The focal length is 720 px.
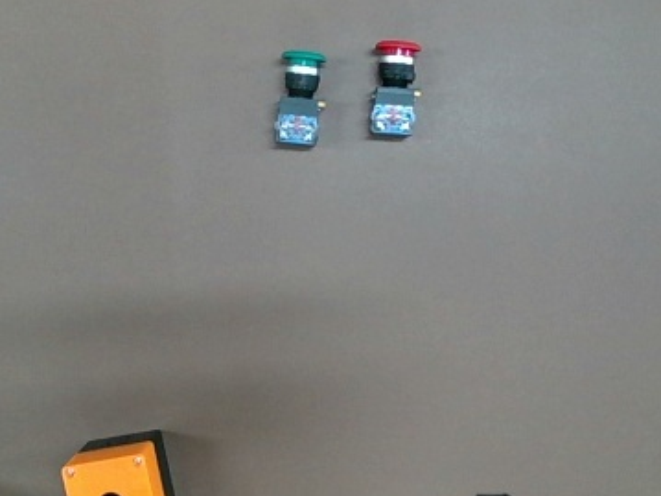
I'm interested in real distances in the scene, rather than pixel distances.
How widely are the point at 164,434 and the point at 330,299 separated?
19.7cm

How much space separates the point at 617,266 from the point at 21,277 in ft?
1.753

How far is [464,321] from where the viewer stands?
25.17 inches

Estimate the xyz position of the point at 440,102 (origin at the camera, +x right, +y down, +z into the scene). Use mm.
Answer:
(96, -127, 623)

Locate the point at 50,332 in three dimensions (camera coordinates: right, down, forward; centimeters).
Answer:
(-25.5, 7.7, 64.2)

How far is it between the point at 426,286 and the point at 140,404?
11.06 inches

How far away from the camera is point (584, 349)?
0.641 metres

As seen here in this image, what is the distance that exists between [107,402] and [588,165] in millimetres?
480

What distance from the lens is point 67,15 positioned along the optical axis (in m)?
0.617

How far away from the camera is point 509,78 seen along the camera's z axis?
0.621 metres

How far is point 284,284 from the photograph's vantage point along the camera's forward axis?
638mm

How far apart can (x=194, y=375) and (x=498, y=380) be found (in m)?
0.274

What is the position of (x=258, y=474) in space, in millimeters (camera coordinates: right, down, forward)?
(-66, 209, 653)

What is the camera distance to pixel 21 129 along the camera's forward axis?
62.6 cm

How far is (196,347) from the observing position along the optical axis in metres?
0.643

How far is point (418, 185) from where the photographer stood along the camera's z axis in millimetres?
629

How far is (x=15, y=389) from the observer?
25.46 inches

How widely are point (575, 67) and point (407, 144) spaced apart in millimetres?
159
